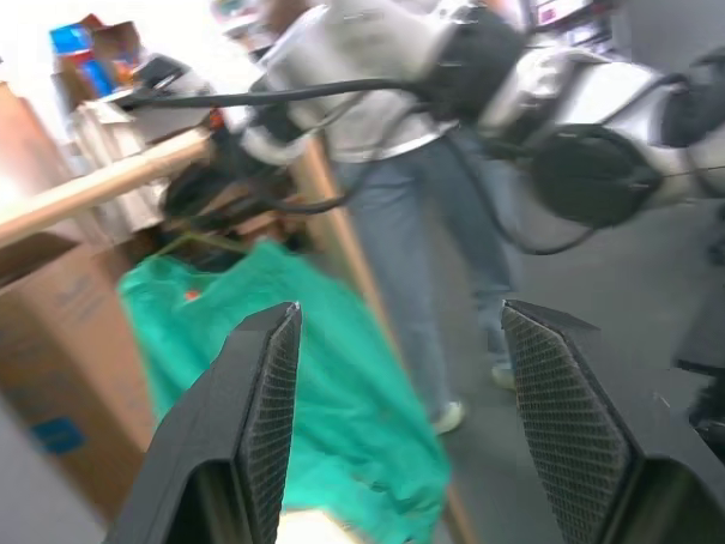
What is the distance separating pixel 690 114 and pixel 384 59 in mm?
167

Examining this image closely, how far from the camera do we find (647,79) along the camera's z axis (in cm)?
25.1

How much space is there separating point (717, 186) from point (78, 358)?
100.0 cm

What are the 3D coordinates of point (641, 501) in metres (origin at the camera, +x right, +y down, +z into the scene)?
(0.037, 0.031, 0.062)

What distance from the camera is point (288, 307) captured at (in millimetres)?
100

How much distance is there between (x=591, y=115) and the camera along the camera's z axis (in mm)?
259

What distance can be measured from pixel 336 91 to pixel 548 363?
24.9 cm

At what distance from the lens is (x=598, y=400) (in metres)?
0.068

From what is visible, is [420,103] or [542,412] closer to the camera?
[542,412]

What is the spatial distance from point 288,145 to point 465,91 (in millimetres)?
137

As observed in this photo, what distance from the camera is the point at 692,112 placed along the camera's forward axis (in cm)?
24.5

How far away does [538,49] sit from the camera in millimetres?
264

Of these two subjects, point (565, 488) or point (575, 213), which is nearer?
point (565, 488)

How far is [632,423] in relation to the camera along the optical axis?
6.3cm

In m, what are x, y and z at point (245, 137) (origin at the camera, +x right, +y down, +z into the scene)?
(-0.087, -0.099, 0.350)

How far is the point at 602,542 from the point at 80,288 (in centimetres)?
103.5

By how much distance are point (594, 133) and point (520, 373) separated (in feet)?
0.680

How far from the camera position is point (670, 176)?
25.7 centimetres

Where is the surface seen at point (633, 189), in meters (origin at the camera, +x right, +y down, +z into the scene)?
(0.151, -0.046, 0.263)

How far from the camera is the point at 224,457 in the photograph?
61mm

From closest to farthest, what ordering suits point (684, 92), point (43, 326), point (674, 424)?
point (674, 424) < point (684, 92) < point (43, 326)

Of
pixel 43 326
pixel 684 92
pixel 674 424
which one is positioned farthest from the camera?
pixel 43 326

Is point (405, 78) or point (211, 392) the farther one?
point (405, 78)
